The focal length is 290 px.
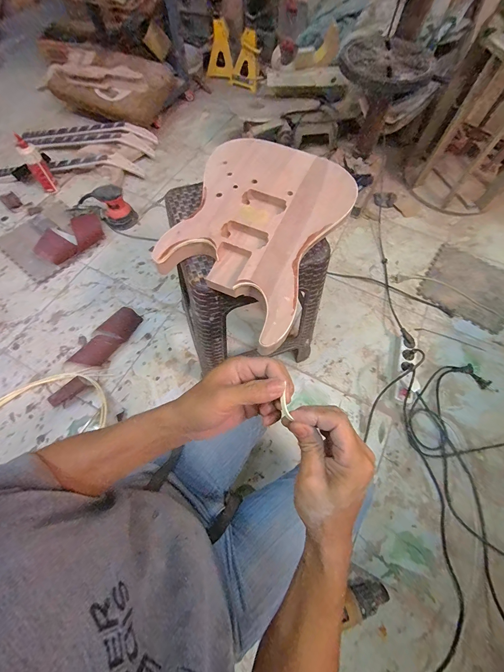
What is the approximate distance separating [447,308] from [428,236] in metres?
0.34

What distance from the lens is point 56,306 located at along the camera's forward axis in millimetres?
1006

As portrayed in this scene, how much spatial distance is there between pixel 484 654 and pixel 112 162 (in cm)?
193.6

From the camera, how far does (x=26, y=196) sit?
3.977 feet

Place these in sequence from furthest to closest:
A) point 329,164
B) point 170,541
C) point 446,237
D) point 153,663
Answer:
point 446,237, point 329,164, point 170,541, point 153,663

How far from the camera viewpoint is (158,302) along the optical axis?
1.02 m

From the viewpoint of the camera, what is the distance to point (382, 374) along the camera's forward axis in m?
0.92

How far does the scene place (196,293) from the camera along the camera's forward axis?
526mm

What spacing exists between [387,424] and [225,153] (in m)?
0.83

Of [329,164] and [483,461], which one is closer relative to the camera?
[329,164]

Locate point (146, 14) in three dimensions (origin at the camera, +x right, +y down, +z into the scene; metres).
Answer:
(-0.499, -1.512, 1.348)

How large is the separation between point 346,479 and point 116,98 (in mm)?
1738

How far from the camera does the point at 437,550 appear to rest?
71.9cm

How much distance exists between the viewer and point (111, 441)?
0.32 m

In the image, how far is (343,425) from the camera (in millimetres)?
259

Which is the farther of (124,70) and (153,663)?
(124,70)

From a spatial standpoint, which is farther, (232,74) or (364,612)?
(232,74)

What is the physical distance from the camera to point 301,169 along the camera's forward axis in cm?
57.1

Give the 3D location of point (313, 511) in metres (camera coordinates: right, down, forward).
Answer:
(0.055, 0.158, 0.258)

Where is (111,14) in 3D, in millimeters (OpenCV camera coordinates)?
(-631, -1438, 1282)

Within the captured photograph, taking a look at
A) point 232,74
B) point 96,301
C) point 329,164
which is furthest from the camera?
point 232,74

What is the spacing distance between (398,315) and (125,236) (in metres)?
1.08

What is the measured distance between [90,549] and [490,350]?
1.18 meters
